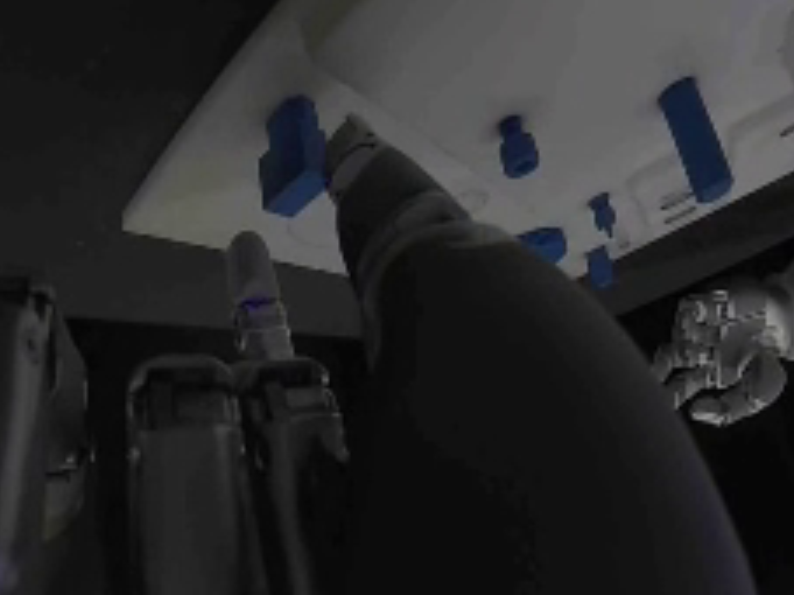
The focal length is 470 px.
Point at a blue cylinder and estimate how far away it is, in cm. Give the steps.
Location: (687, 117)
Endpoints: (675, 85), (717, 196)
Size in pixels = √((717 − 675)² + (196 − 85)²) = 119 px
Actual size ≈ 3.7 cm
Distance = focal length × actual size ÷ size in pixels = 470 × 3.7 ÷ 119 = 14.6 cm
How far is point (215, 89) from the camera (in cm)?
13.5
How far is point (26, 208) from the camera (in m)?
0.158
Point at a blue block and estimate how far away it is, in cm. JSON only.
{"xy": [292, 176], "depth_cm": 13.7}
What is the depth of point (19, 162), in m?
0.138
